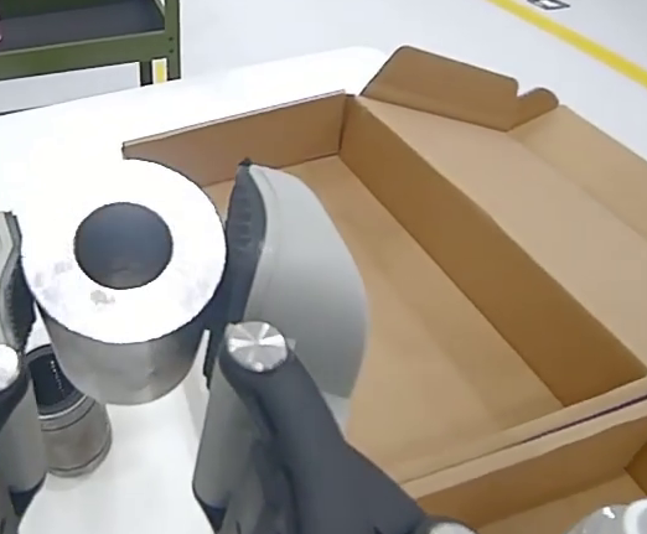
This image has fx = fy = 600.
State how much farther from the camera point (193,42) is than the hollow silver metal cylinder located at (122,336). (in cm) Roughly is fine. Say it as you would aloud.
One hundred eighty-five centimetres.
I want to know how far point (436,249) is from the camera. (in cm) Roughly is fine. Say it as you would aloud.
Forty-eight centimetres.
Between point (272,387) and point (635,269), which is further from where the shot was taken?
Point (635,269).
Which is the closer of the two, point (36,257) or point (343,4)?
Point (36,257).
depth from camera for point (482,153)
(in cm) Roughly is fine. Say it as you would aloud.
Fifty-four centimetres.
